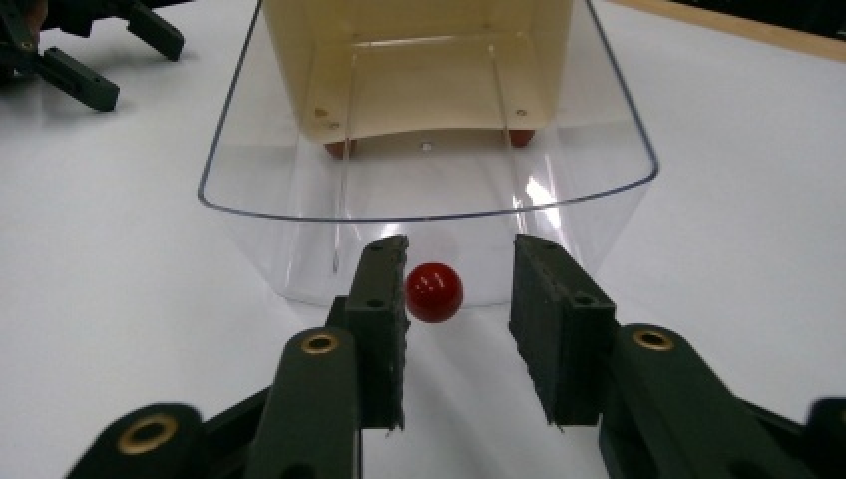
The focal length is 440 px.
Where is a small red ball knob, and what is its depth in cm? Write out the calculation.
Location: (433, 294)
Edge pixels: (434, 262), (434, 322)
Apparent size = 322 - 262 = 60 px
Real size ≈ 1.6 cm
Distance = focal length * real size / apparent size = 440 * 1.6 / 60 = 11.7 cm
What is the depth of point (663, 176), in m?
0.205
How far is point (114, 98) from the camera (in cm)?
28.2
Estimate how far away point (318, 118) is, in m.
0.224
